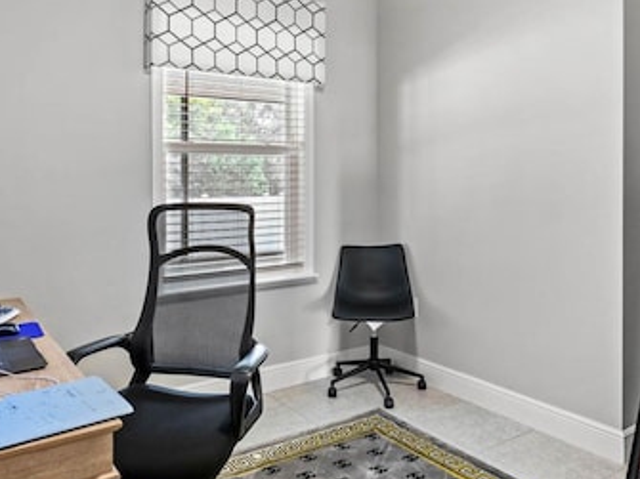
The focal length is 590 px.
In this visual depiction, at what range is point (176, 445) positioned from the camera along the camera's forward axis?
186 centimetres

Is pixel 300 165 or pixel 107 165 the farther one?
pixel 300 165

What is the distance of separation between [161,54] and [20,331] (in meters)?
1.54

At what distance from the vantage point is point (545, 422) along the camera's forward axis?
3.05 meters

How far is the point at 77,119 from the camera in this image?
9.05ft

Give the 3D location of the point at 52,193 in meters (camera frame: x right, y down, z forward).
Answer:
(-1.25, -0.22, 2.73)

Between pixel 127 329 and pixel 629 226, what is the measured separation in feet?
7.93

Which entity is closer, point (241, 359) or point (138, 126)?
point (241, 359)

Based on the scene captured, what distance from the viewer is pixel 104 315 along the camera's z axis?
2.93 meters

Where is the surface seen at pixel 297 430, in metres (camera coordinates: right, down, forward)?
(-0.12, 0.93, 3.04)

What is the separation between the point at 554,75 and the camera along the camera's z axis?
9.27 feet

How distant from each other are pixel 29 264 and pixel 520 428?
8.16 feet

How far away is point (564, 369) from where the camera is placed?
296 centimetres

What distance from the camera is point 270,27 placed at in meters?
3.26

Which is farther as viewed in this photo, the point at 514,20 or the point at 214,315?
the point at 514,20

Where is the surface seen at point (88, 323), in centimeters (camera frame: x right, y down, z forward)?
(-112, 39, 289)

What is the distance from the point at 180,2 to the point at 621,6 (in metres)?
2.10

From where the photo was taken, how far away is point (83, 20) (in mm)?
2717

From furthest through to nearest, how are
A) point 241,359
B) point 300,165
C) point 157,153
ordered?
point 300,165, point 157,153, point 241,359

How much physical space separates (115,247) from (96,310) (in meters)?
0.31

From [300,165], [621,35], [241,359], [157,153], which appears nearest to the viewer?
[241,359]

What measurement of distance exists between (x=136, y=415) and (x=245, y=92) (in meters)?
1.93

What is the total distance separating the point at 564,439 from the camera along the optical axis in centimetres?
297
